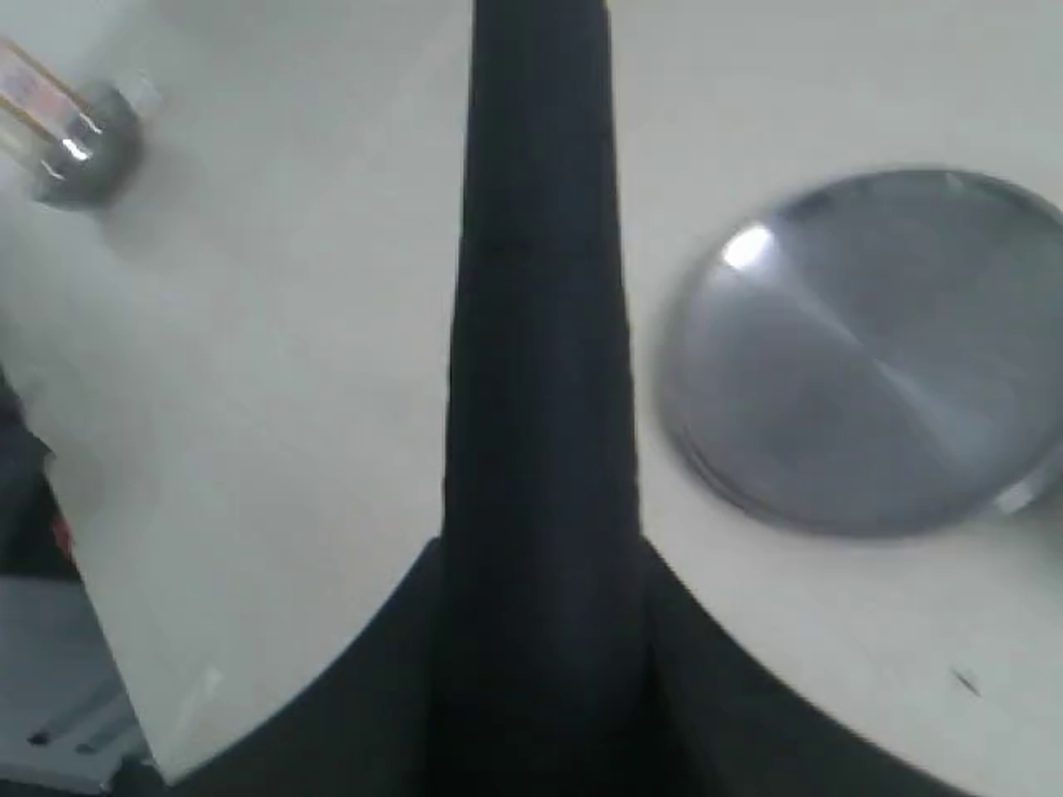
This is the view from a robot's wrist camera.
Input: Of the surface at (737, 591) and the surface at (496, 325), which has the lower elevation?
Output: The surface at (737, 591).
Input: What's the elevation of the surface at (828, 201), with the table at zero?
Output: 1.7 centimeters.
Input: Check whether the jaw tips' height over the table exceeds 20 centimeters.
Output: Yes.
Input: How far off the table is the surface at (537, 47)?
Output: 30.9 centimeters.
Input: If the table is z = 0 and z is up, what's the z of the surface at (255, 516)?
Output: 0.0 centimeters.
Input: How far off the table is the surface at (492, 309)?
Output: 30.3 centimeters.
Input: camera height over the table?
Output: 35.6 centimeters.
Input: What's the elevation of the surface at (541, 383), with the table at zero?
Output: 29.8 centimeters.
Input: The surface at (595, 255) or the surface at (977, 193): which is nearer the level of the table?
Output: The surface at (977, 193).
